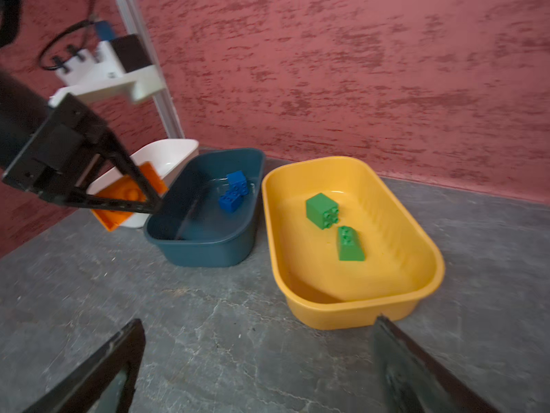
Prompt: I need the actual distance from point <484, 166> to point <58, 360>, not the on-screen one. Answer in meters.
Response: 0.644 m

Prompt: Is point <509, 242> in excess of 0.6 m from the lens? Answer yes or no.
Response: no

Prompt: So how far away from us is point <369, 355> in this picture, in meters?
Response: 0.240 m

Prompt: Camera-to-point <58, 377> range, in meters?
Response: 0.247 m

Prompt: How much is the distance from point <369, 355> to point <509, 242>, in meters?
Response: 0.235 m

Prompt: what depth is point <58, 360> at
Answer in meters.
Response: 0.259 m

